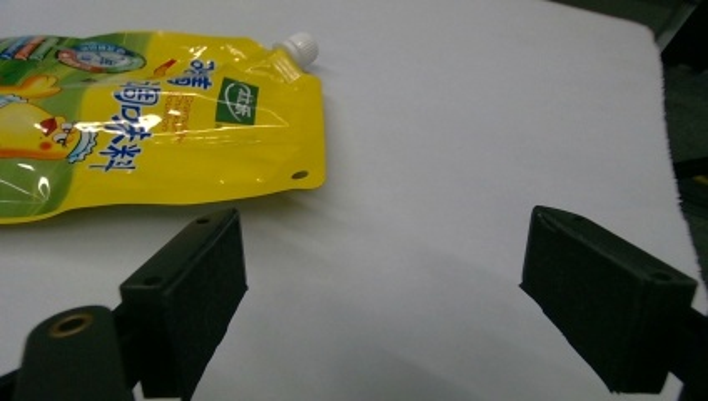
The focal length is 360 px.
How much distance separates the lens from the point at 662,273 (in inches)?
2.57

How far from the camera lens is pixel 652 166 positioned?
21.6 cm

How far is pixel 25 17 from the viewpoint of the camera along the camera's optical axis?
263 mm

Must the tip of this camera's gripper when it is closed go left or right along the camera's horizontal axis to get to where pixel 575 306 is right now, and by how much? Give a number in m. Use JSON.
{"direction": "right", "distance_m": 0.040}

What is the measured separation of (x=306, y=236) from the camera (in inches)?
6.44

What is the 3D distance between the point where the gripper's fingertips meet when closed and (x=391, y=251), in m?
0.053

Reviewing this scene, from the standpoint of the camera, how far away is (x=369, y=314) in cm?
14.3

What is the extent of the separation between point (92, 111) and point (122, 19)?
14.6 centimetres

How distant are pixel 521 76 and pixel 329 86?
0.147 m

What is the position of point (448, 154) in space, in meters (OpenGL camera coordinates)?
(0.054, 0.026, -0.207)

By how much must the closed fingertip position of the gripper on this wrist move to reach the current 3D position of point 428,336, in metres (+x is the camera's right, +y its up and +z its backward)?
(0.020, -0.046, -0.027)

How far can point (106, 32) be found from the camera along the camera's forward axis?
26.0 cm

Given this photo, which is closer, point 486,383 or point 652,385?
point 652,385

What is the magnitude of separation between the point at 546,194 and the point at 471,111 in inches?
2.96

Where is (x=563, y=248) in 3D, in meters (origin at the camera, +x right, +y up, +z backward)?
(0.048, -0.011, -0.082)

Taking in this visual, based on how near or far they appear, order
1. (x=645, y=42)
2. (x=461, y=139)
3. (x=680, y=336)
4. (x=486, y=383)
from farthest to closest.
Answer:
(x=645, y=42), (x=461, y=139), (x=486, y=383), (x=680, y=336)

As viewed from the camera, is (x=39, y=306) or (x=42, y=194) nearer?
(x=39, y=306)

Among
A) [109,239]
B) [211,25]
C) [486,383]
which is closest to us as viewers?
[486,383]

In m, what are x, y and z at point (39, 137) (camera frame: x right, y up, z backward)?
(-0.143, 0.028, -0.164)

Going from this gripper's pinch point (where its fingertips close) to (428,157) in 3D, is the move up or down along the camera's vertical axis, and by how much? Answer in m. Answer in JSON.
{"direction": "up", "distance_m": 0.030}

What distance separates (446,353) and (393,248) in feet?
0.160

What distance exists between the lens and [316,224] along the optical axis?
0.552ft

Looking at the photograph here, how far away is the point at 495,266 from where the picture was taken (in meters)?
0.162

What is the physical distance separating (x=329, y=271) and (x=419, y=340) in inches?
1.77

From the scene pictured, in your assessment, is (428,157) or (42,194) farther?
(428,157)

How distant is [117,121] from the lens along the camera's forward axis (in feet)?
0.575

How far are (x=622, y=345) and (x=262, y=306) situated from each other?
114 millimetres
